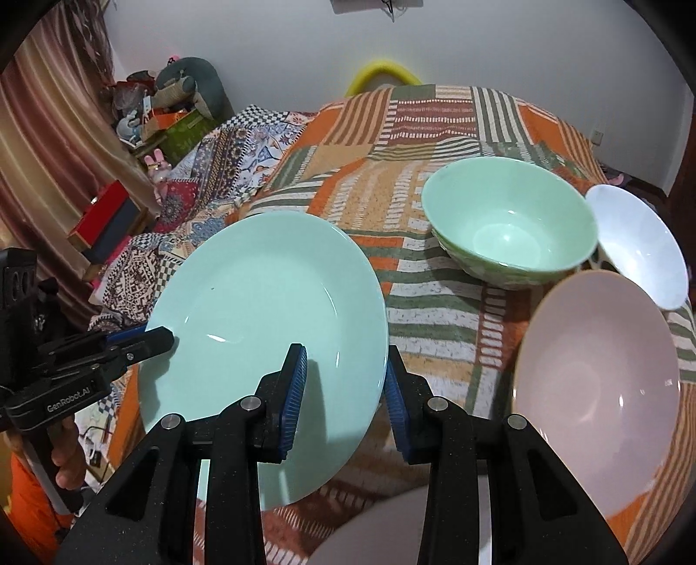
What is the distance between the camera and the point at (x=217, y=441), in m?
0.058 meters.
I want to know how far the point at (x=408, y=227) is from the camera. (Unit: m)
0.247 meters.
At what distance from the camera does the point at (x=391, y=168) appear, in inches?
12.2 inches.
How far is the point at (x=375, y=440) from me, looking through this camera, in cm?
15.5 centimeters.
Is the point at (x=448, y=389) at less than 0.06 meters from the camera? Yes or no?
No.
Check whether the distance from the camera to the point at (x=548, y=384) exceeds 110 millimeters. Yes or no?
Yes.
